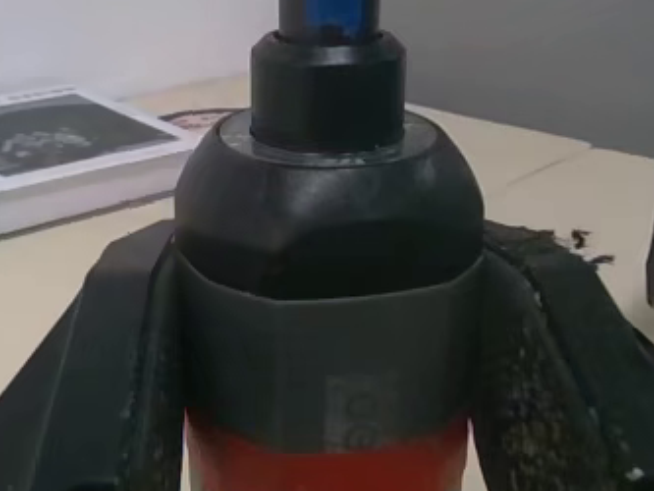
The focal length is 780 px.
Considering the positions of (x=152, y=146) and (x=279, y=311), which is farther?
(x=152, y=146)

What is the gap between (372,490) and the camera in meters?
0.085

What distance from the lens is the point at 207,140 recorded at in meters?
0.083

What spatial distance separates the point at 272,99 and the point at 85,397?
0.111 ft

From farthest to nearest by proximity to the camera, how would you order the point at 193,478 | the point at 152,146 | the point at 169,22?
1. the point at 169,22
2. the point at 152,146
3. the point at 193,478

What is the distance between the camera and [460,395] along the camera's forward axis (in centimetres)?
8.7

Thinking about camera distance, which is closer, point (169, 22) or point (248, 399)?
point (248, 399)

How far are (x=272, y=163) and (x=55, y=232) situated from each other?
1.298ft

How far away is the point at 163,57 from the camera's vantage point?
0.752m

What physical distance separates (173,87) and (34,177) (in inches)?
13.79

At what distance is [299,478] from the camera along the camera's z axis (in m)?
0.084

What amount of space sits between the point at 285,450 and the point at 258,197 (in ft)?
0.088

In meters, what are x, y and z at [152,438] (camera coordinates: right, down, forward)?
(-0.015, 0.016, 0.066)

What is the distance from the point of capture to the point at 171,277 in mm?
83

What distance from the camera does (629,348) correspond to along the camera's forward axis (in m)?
0.070

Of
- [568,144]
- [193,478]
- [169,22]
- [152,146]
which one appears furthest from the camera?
[169,22]

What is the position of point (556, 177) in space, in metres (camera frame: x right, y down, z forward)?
(0.156, -0.047, 0.548)

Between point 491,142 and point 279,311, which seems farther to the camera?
point 491,142

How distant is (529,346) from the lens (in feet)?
0.246

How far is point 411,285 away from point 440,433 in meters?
0.019

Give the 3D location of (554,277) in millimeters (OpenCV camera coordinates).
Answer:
(22, 3, 77)

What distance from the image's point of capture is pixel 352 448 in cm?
8.2
